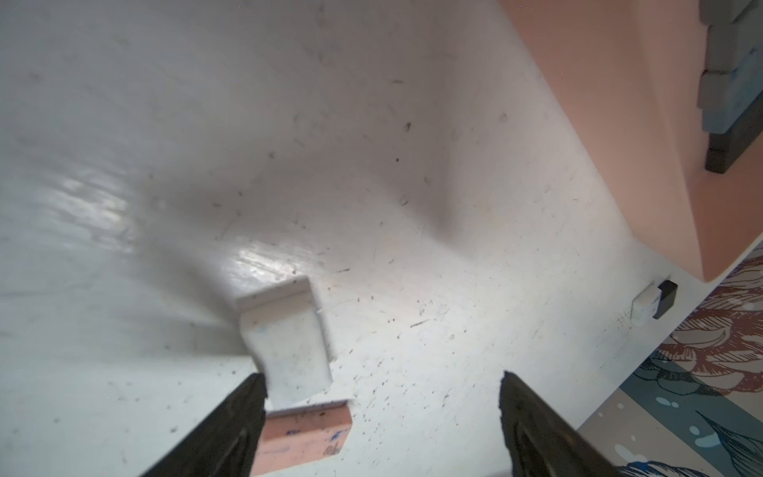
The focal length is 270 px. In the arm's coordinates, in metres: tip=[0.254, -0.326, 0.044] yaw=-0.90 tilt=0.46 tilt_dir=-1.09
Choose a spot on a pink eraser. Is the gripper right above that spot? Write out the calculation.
Pink eraser: at (306, 436)
Where the gripper would land: (351, 322)
Offset right in the picture: about -0.029 m
Offset up in the picture: about -0.050 m
Picture right, in the arm's axes = (cos(yaw), sin(yaw)) = (cos(-0.90), sin(-0.90)) = (0.622, -0.783)
Picture up, in the arm's axes = (-sin(yaw), cos(yaw)) = (0.783, 0.622)
Move = offset right * picture right + offset up * picture up = -0.029 * (0.622, -0.783) + (-0.050) * (0.783, 0.622) = (-0.057, -0.008) m
New position = tip + move = (0.254, -0.326) + (-0.057, -0.008) = (0.197, -0.334) m
Distance to move = sqrt((-0.057)^2 + (-0.008)^2) = 0.058 m
Lined up (within 0.02 m)? 0.058 >= 0.02, so no
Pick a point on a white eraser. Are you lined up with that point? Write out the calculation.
White eraser: at (647, 300)
Where the gripper would land: (351, 322)
Offset right in the picture: about 0.290 m
Offset up in the picture: about -0.096 m, after correcting for the viewing angle (in raw pixels, the point is above the landing spot)
Picture right, in the arm's axes = (cos(yaw), sin(yaw)) = (cos(-0.90), sin(-0.90)) = (0.622, -0.783)
Picture up, in the arm's axes = (-sin(yaw), cos(yaw)) = (0.783, 0.622)
Move = offset right * picture right + offset up * picture up = 0.290 * (0.622, -0.783) + (-0.096) * (0.783, 0.622) = (0.105, -0.287) m
New position = tip + move = (0.254, -0.326) + (0.105, -0.287) = (0.359, -0.613) m
Distance to move = sqrt(0.105^2 + (-0.287)^2) = 0.306 m
Lined up (within 0.02 m)? 0.306 >= 0.02, so no
